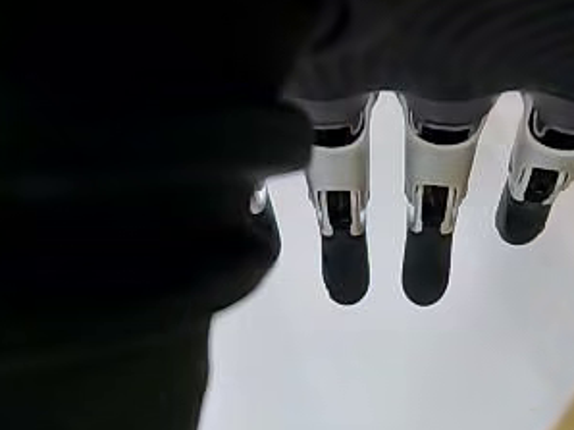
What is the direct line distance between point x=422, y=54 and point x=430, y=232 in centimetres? 8.9
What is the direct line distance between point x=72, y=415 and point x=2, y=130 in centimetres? 2.2
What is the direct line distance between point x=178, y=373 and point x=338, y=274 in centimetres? 11.6
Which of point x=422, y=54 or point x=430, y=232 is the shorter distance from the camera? point x=422, y=54
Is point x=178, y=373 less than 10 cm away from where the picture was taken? yes
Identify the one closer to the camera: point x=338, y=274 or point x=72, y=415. point x=72, y=415
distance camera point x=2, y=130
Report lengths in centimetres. 4.3
